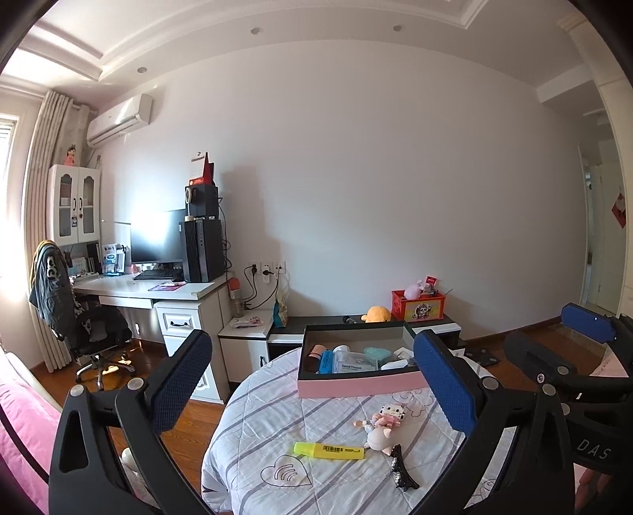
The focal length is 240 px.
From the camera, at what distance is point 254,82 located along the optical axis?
148.4 cm

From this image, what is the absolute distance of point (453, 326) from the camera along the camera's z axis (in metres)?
1.305

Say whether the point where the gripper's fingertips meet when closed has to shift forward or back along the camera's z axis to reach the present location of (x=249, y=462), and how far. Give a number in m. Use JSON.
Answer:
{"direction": "forward", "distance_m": 0.125}

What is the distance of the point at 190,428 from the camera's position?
3.244ft

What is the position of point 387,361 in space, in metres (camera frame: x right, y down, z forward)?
(0.167, 0.218, 0.481)

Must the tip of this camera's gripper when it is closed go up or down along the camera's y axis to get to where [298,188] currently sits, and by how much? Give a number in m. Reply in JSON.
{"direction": "up", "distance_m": 0.515}

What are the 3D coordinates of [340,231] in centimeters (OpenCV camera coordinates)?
(19.4, -19.2, 159.6)

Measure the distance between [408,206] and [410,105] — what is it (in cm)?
80.6

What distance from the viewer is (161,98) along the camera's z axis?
1.511m

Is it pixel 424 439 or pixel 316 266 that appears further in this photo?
pixel 316 266

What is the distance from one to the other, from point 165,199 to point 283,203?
95.7cm

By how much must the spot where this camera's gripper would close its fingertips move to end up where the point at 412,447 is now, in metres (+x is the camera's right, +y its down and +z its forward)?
(0.155, 0.250, 0.136)

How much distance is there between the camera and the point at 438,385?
3.06 inches

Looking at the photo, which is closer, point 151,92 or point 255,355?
point 255,355

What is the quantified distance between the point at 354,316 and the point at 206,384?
3.429 feet

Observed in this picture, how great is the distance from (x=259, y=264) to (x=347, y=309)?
0.684 metres

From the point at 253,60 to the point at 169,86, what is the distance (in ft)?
2.634

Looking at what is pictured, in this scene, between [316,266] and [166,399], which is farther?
[316,266]

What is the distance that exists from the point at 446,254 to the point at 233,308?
1.552m

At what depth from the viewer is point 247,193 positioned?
1587 mm

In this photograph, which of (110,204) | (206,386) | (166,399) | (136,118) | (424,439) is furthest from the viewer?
(110,204)

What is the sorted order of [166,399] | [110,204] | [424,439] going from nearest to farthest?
[166,399]
[424,439]
[110,204]

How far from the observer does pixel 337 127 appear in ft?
4.971

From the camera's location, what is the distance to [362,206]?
5.161 feet

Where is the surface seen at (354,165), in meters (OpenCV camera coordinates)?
(0.292, -0.640, 1.544)

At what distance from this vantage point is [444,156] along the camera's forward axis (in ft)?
4.931

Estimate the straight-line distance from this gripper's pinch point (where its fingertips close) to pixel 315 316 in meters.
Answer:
1.575
